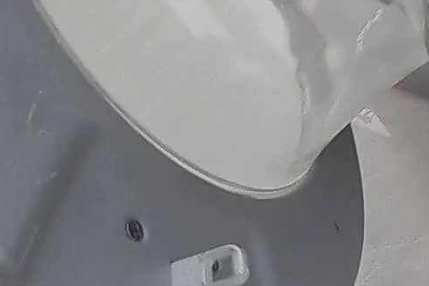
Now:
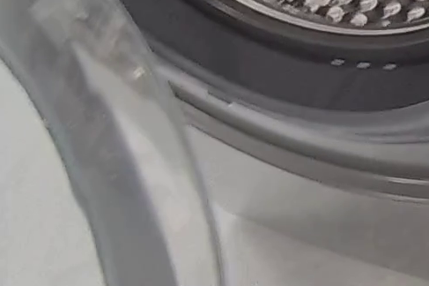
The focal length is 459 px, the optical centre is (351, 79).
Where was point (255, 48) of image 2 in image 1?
out of view
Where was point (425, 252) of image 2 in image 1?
out of view
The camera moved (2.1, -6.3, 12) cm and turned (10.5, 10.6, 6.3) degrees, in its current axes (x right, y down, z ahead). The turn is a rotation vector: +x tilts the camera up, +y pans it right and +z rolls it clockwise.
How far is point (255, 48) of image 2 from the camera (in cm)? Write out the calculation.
In image 1: out of view, so can't triangulate
Estimated depth ≈ 33.8 cm
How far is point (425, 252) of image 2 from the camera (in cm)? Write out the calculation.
In image 1: out of view, so can't triangulate
Estimated depth ≈ 40.0 cm
